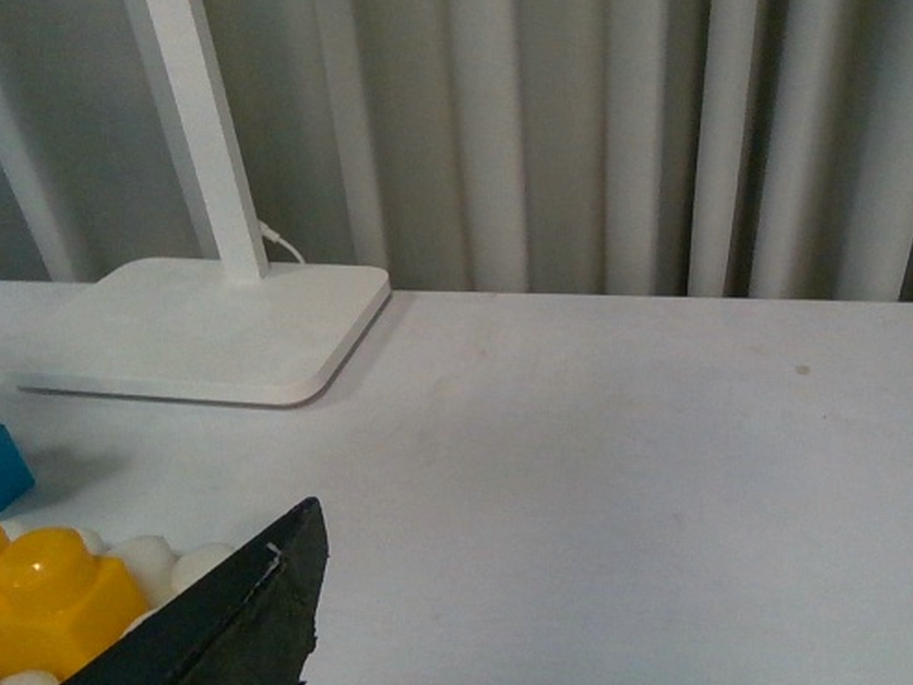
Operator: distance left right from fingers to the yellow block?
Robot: 16.5 centimeters to the left.
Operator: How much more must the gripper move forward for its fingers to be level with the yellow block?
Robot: 8.0 centimeters.
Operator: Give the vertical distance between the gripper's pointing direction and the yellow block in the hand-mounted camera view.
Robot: 11.0 centimeters down.
